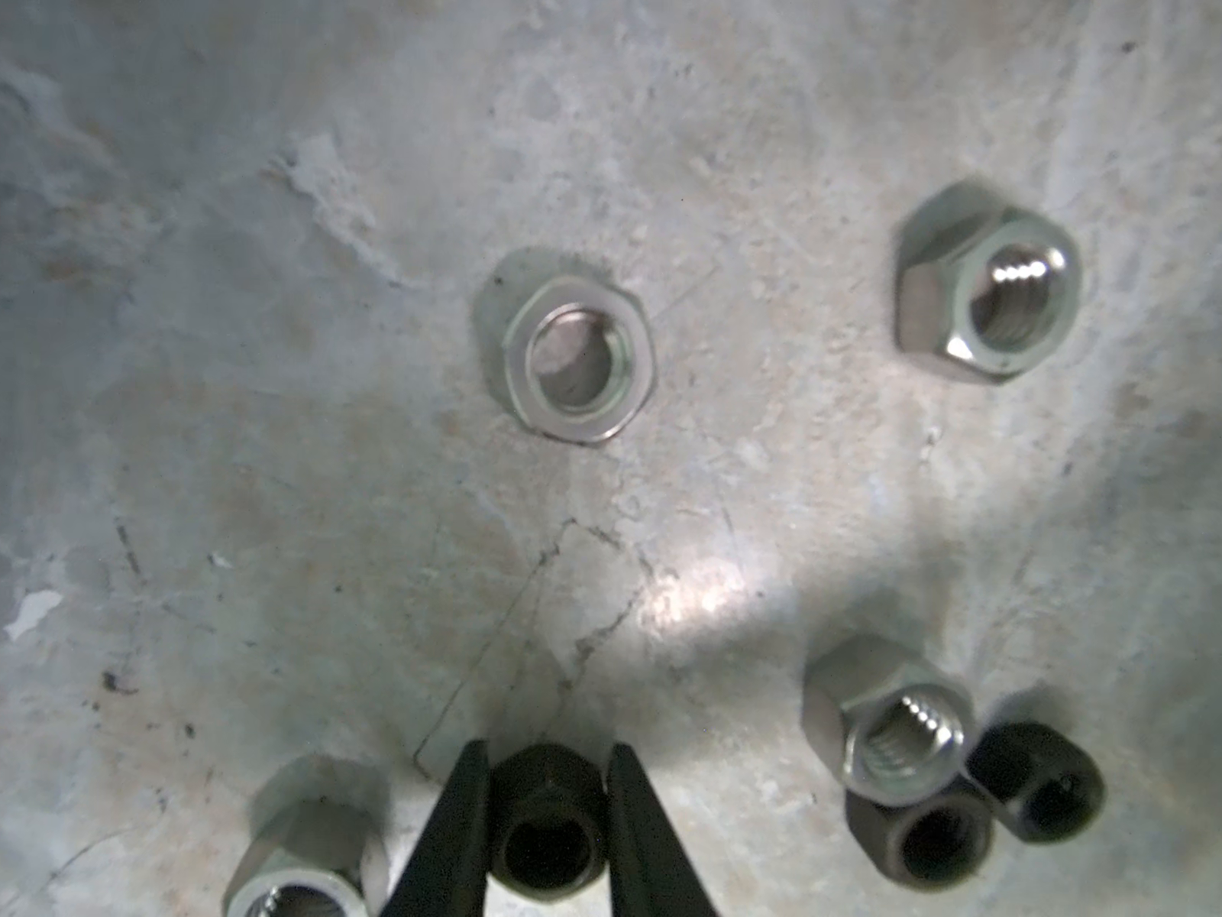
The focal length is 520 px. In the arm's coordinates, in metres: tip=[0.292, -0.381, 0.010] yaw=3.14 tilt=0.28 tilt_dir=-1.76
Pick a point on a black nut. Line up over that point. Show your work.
Black nut: at (548, 827)
Where the gripper would land: (537, 767)
Gap right in the picture ≈ 0.002 m
Gap up in the picture ≈ -0.007 m
Picture right, in the arm's axes = (cos(yaw), sin(yaw)) = (cos(3.14), sin(3.14)) = (-1.000, 0.002)
Picture up, in the arm's axes = (-sin(yaw), cos(yaw)) = (-0.002, -1.000)
Move = gap right * picture right + gap up * picture up = 0.002 * (-1.000, 0.002) + (-0.007) * (-0.002, -1.000) = (-0.002, 0.007) m
Goal = tip + move = (0.292, -0.381) + (-0.002, 0.007) = (0.290, -0.374) m
Length of the move = sqrt((-0.002)^2 + 0.007^2) = 0.007 m
Lined up to begin with (within 0.02 m)? 0.007 < 0.02, so yes
